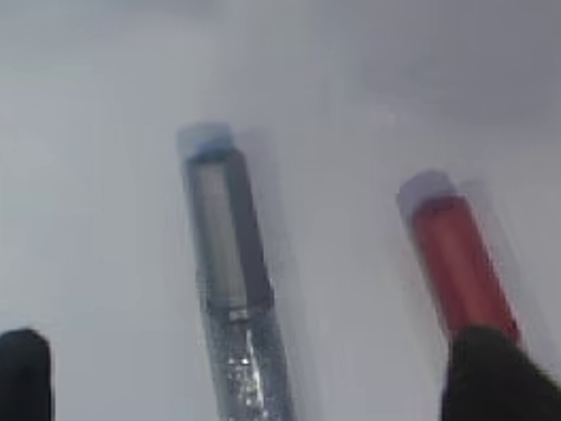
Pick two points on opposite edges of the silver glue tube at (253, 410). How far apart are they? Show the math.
Real size ~ 1.4 cm
Edges: (222, 416), (289, 404)
Size in the image = sqrt((289 - 222)**2 + (416 - 404)**2) = 68 px
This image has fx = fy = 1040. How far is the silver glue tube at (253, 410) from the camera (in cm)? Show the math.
Distance = focal length * real size / size in the image = 1040 * 1.4 / 68 = 21.4 cm
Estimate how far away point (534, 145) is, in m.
0.22
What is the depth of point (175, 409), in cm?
22.1
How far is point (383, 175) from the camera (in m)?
0.22
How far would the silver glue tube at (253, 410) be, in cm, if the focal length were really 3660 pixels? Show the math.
Distance = focal length * real size / size in the image = 3660 * 1.4 / 68 = 75.4 cm
